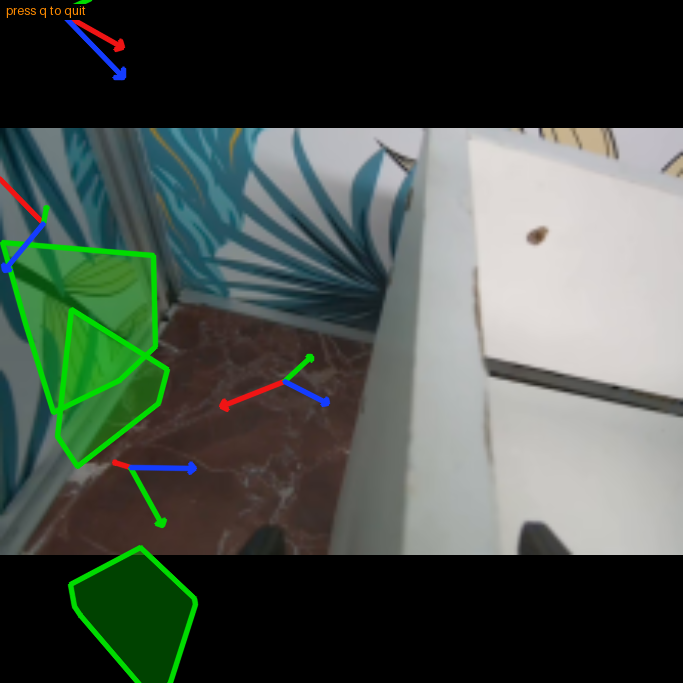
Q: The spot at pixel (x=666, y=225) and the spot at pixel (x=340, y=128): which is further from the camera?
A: The spot at pixel (x=340, y=128).
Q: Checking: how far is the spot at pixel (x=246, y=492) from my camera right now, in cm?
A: Around 40cm.
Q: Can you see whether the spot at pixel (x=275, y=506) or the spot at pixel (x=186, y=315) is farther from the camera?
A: The spot at pixel (x=186, y=315).
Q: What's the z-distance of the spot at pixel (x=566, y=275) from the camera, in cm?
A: Around 12cm.
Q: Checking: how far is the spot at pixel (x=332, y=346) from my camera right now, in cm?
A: Around 51cm.
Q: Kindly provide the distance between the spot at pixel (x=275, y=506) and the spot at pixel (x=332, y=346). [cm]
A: Around 19cm.
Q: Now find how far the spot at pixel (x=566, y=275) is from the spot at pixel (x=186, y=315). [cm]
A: Around 48cm.
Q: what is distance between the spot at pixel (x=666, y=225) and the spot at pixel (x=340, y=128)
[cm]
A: Around 32cm.
